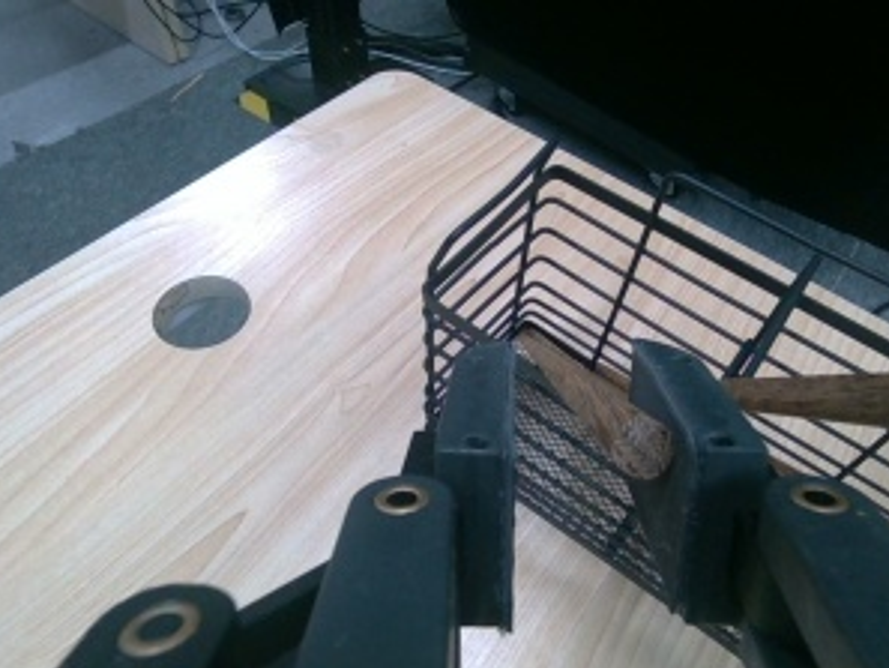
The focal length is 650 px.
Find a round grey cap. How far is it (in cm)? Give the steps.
Position in the image: (199, 310)
Opposite edges: (157, 334), (243, 291)
Span in the image = √((243 − 157)² + (334 − 291)²) = 96 px
Real span ≈ 4.8 cm
Distance = focal length × real span ÷ span in the image = 650 × 4.8 ÷ 96 = 32.5 cm
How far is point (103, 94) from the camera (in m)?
1.366
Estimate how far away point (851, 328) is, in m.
0.219
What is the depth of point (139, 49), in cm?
146.9
